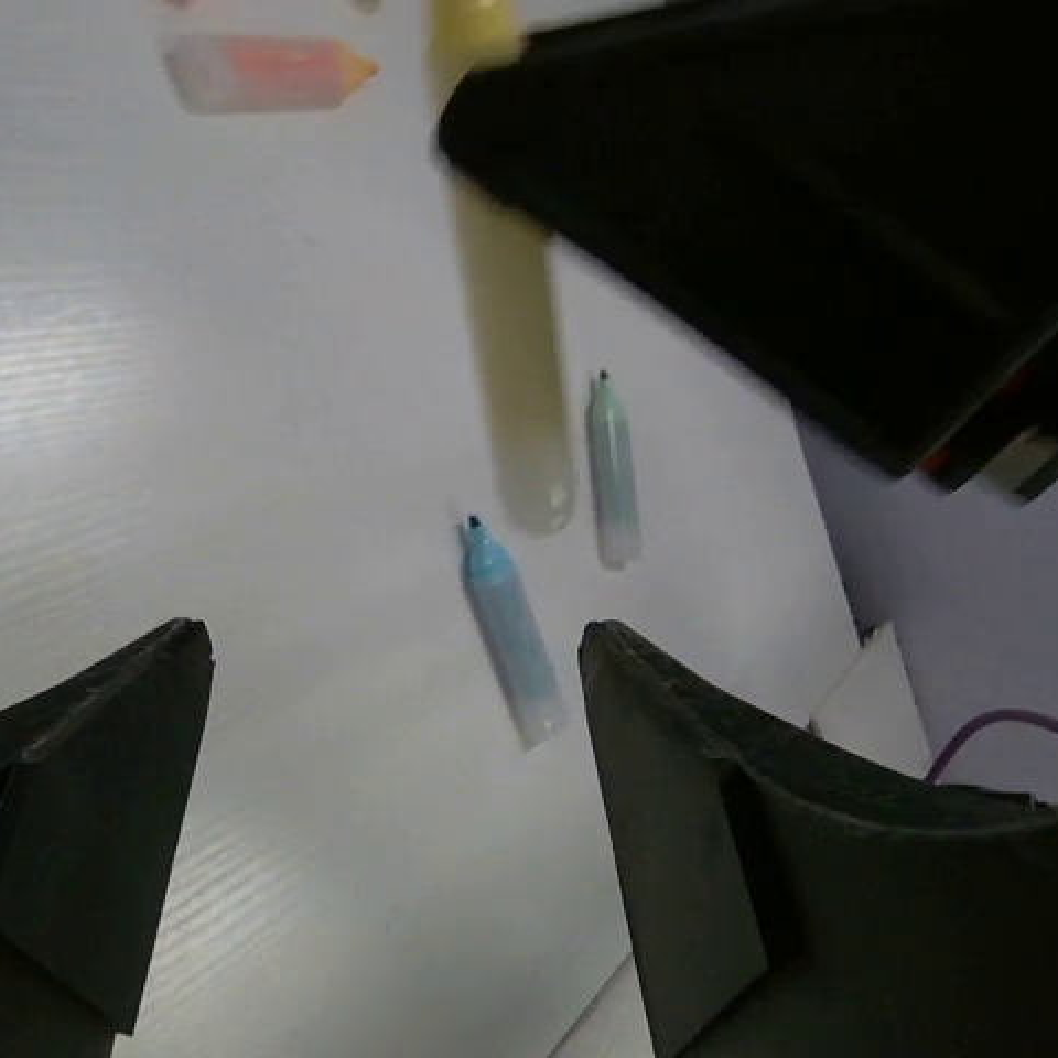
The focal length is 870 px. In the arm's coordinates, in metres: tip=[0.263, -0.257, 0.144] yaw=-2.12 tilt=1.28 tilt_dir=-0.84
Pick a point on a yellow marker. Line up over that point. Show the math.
Yellow marker: at (532, 336)
Spot straight below the gripper: (74, 696)
Error right in the picture: about 0.002 m
Error up in the picture: about 0.045 m
Picture right, in the arm's axes = (cos(yaw), sin(yaw)) = (cos(-2.12), sin(-2.12)) = (-0.522, -0.853)
Picture up, in the arm's axes = (-sin(yaw), cos(yaw)) = (0.853, -0.522)
Move = error right * picture right + error up * picture up = 0.002 * (-0.522, -0.853) + 0.045 * (0.853, -0.522) = (0.037, -0.025) m
New position = tip + move = (0.263, -0.257) + (0.037, -0.025) = (0.300, -0.282) m
Distance to move = sqrt(0.037^2 + (-0.025)^2) = 0.045 m
Lined up before the move (within 0.02 m)? 0.045 >= 0.02, so no
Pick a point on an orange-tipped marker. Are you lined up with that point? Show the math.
Orange-tipped marker: at (228, 76)
Spot straight below the gripper: (74, 696)
Error right in the picture: about 0.029 m
Error up in the picture: about 0.232 m
Picture right, in the arm's axes = (cos(yaw), sin(yaw)) = (cos(-2.12), sin(-2.12)) = (-0.522, -0.853)
Picture up, in the arm's axes = (-sin(yaw), cos(yaw)) = (0.853, -0.522)
Move = error right * picture right + error up * picture up = 0.029 * (-0.522, -0.853) + 0.232 * (0.853, -0.522) = (0.183, -0.146) m
New position = tip + move = (0.263, -0.257) + (0.183, -0.146) = (0.446, -0.403) m
Distance to move = sqrt(0.183^2 + (-0.146)^2) = 0.234 m
Lined up (within 0.02 m)? 0.234 >= 0.02, so no
